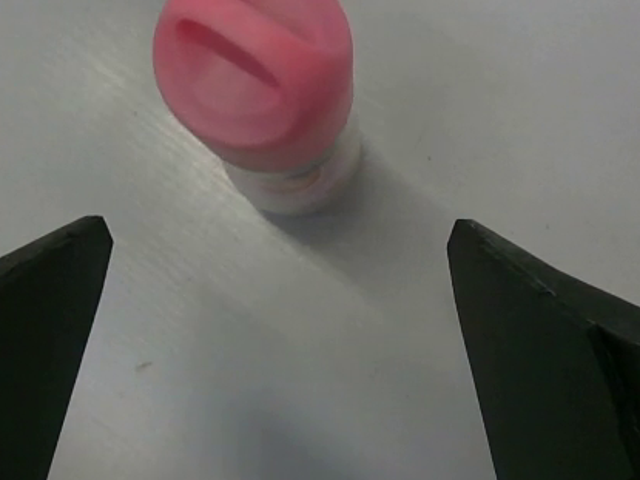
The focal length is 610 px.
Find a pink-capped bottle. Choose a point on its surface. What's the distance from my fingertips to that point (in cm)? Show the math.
Where the fingertips would meet: at (275, 234), depth ≈ 14.9 cm
Pink-capped bottle: at (252, 59), depth ≈ 11.6 cm
Forward = object depth − fingertip depth = 11.6 − 14.9 = -3.3 cm
Right of the fingertips ≈ -0.3 cm
Down from the fingertips ≈ -3.7 cm
Distance = √(forward² + right² + down²) = √((-3.3)² + (-0.3)² + (-3.7)²) = 5.0 cm
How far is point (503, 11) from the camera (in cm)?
24.8
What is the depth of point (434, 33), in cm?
24.8
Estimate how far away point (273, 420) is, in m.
0.22
